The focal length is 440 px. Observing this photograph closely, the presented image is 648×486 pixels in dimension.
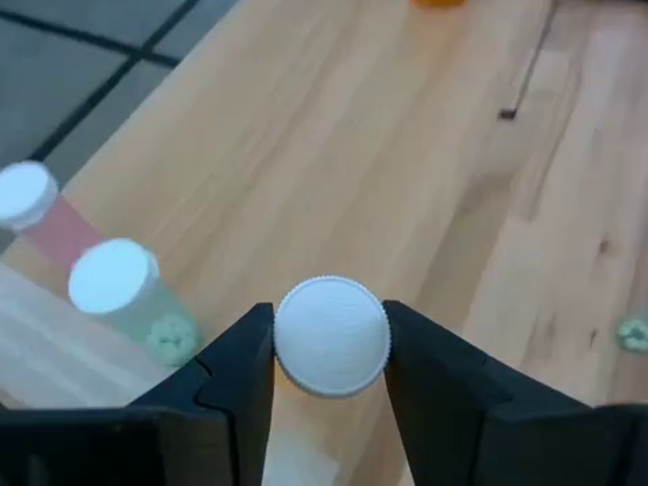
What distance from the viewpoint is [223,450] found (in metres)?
0.056

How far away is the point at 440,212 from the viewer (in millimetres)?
210

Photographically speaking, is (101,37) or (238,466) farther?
(101,37)

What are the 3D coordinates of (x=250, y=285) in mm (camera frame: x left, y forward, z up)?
(34, 197, -19)

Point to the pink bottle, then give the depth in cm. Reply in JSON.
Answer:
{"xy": [38, 213], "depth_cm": 15.3}

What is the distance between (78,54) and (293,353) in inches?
94.29

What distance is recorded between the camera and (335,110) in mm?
249

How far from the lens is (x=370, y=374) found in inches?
3.64

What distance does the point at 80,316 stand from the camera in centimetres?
19.5

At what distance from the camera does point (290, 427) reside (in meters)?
0.166

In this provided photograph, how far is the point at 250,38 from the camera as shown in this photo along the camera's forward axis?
290mm

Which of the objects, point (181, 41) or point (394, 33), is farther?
point (181, 41)

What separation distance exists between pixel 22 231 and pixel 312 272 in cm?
11.9

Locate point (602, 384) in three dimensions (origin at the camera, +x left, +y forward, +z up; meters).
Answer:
(-0.185, 0.306, -0.094)

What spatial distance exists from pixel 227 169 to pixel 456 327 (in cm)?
20.7

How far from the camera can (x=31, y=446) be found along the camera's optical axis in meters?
0.034

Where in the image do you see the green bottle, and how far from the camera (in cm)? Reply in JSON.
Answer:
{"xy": [130, 297], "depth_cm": 12.7}

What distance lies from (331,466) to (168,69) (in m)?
2.011

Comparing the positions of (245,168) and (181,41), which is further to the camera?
(181,41)
